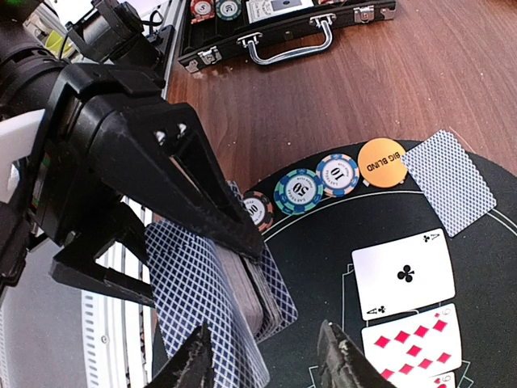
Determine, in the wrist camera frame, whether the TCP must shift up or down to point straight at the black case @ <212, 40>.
up
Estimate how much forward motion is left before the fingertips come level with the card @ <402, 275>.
roughly 3.8 in
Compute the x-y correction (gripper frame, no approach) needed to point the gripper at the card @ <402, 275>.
4.5 in right / 2.3 in down
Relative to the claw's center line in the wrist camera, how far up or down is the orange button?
0.5 in up
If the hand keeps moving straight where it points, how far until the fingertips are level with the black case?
roughly 11.9 in
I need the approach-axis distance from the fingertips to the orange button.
roughly 6.3 in
